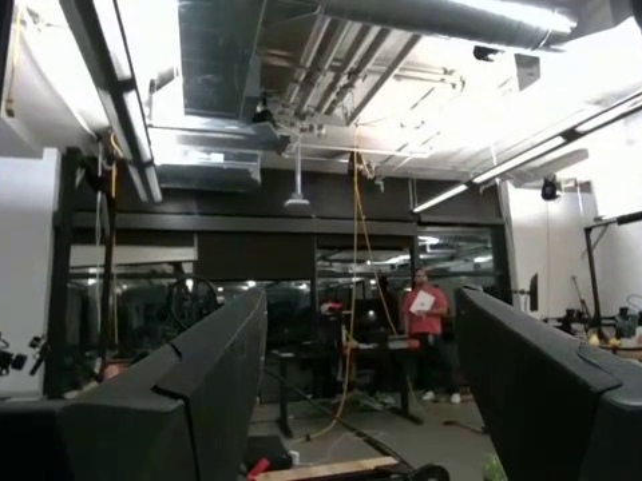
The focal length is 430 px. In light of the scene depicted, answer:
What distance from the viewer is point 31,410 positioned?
3.5cm

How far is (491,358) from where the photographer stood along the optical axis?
0.085 meters

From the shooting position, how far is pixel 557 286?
4.223m

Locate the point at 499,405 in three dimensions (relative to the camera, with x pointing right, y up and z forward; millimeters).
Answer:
(34, -32, 82)

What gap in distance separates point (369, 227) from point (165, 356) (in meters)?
4.789

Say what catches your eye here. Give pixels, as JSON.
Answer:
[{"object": "person", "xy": [423, 333]}]

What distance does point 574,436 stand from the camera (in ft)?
0.201

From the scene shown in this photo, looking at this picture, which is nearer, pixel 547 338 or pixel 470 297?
pixel 547 338

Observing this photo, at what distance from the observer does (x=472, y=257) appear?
4.898m

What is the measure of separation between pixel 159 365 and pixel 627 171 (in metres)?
5.080

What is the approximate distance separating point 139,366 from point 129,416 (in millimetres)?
19

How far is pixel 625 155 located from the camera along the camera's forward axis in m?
4.099

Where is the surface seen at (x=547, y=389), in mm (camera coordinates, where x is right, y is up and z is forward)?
(36, -23, 67)

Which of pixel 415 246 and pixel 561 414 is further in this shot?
pixel 415 246

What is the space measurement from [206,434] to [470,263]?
201.23 inches

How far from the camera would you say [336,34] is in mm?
2843

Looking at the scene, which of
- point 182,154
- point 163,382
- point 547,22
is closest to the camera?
point 163,382

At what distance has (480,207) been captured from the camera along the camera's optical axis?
5011 mm
